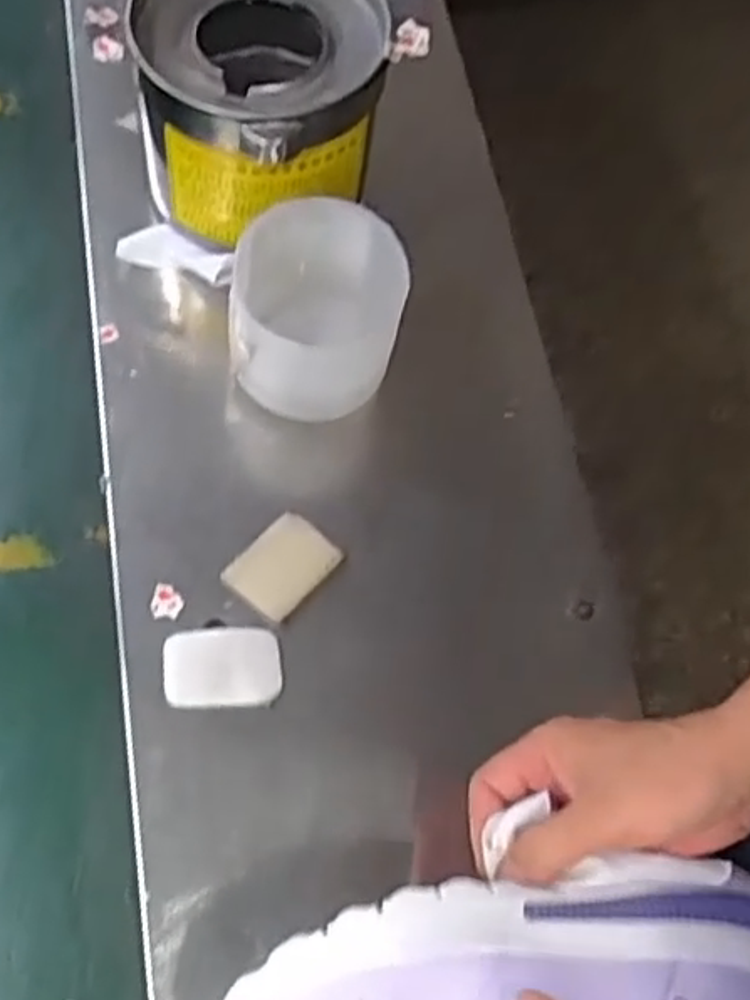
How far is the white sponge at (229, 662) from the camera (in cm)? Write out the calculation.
Opposite edges: (162, 668), (282, 668)
True size ≈ 6.1 cm
Size in pixels = 282 - 162 = 120 px
Focal length ≈ 990 px
Depth = focal length × true size / size in pixels = 990 × 6.1 / 120 = 50.3 cm
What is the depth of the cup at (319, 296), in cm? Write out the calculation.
Opposite edges: (319, 196), (319, 422)
True size ≈ 12.6 cm
Size in pixels = 422 - 196 = 226 px
Depth = focal length × true size / size in pixels = 990 × 12.6 / 226 = 55.2 cm
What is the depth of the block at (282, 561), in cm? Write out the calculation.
Opposite edges: (319, 529), (245, 604)
True size ≈ 5.6 cm
Size in pixels = √((319 - 245)² + (604 - 529)²) = 105 px
Depth = focal length × true size / size in pixels = 990 × 5.6 / 105 = 52.8 cm
